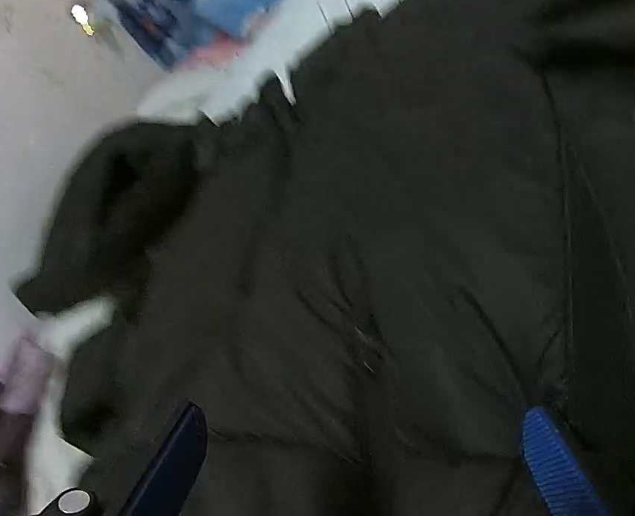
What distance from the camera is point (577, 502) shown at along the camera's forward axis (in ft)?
0.237

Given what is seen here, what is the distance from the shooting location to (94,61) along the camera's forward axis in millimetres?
1180

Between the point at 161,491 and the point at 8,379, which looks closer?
the point at 161,491

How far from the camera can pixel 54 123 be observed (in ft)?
4.295

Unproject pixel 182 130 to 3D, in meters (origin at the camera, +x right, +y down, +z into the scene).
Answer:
(-0.299, -0.280, 0.964)

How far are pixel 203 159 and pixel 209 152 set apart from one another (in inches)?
1.11

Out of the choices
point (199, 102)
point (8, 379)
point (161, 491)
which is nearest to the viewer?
point (161, 491)

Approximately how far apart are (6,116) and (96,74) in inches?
13.13

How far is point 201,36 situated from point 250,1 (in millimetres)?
158

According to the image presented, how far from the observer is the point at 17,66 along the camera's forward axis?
1.179m

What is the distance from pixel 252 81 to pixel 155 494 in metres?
0.755

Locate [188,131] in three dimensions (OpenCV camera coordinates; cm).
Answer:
(-28.0, -27.2, 94.5)

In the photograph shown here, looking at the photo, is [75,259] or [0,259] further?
[0,259]

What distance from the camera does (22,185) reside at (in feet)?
3.811

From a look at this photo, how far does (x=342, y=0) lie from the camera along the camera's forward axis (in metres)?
0.578

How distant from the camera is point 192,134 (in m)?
0.906

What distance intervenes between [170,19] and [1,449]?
95.2cm

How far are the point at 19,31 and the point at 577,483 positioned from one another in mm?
1605

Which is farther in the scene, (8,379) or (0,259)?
(0,259)

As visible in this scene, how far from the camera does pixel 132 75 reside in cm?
121.5

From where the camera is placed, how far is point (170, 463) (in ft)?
0.288

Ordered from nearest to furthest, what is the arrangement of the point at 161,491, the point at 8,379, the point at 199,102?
the point at 161,491, the point at 8,379, the point at 199,102

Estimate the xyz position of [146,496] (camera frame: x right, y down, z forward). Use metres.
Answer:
(-0.033, 0.044, 0.075)
